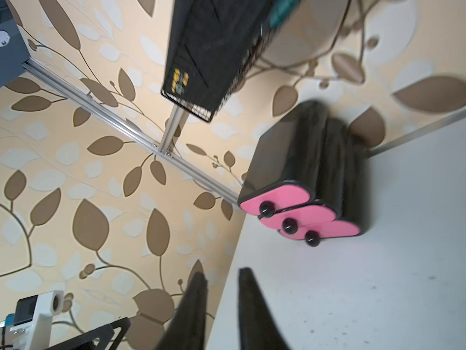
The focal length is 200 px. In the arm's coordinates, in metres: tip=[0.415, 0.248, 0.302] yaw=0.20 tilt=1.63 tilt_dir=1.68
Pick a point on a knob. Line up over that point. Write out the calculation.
Knob: pixel (289, 222)
Where the gripper would land: (219, 283)
Error right in the picture ≈ -0.038 m, ignoring height (the point only appears right of the landing spot because of the viewpoint)
Error up in the picture ≈ 0.250 m
Picture right, in the arm's axes = (cos(yaw), sin(yaw)) = (cos(0.20), sin(0.20)) = (0.980, 0.199)
Picture up, in the arm's axes = (-sin(yaw), cos(yaw)) = (-0.199, 0.980)
Move = error right * picture right + error up * picture up = -0.038 * (0.980, 0.199) + 0.250 * (-0.199, 0.980) = (-0.087, 0.237) m
Target = tip + move = (0.415, 0.248) + (-0.087, 0.237) = (0.328, 0.485) m
Length of the move = sqrt((-0.087)^2 + 0.237^2) = 0.252 m
Already lined up (within 0.02 m)? 0.252 >= 0.02, so no
